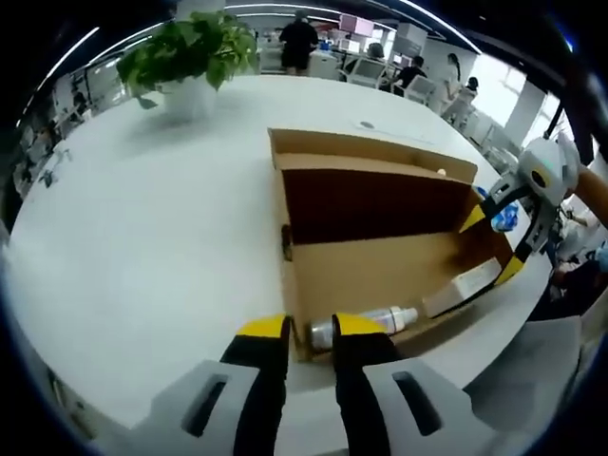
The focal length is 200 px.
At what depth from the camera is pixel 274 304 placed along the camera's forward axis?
187mm

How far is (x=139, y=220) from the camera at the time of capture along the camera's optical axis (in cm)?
21.2

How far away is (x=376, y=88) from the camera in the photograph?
218.2 cm

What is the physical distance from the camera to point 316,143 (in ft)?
1.032

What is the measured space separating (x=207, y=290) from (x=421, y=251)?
275mm

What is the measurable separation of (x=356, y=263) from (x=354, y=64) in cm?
259.8

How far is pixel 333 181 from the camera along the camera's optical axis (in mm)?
196

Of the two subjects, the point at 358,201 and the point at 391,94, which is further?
the point at 391,94

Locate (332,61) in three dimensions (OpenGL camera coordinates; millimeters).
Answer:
(310, 2379, -2163)

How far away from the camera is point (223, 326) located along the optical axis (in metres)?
0.164

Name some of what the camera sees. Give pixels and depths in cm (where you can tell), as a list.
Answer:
- blue soft pack (503, 214)
- white desk (142, 218): 21.5 cm

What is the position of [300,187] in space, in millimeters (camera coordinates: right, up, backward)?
(-10, 37, -192)

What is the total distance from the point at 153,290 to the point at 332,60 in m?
3.204

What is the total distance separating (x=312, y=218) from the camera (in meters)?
0.224

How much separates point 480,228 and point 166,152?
1.903 ft

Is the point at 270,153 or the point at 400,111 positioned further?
the point at 400,111

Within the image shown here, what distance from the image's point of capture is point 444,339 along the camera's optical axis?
7.04 inches

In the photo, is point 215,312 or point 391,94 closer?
point 215,312
